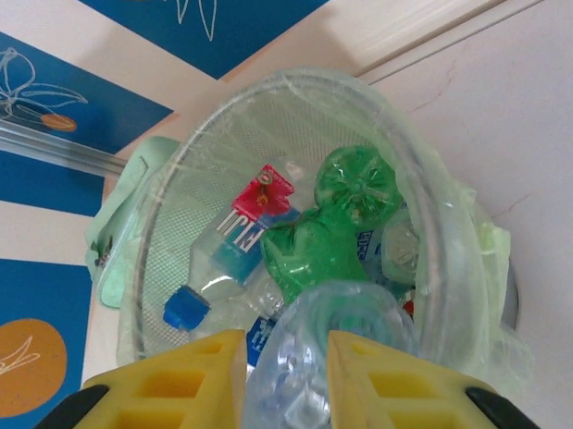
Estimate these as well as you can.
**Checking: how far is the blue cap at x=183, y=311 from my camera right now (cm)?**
Approx. 29.5 cm

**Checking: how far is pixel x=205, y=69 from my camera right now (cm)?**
Approx. 55.7 cm

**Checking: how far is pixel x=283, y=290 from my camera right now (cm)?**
Approx. 23.1 cm

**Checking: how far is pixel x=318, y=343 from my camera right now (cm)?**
Approx. 12.6 cm

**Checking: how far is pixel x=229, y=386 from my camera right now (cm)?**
Approx. 6.5 cm

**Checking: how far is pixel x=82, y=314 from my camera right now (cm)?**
Approx. 73.0 cm

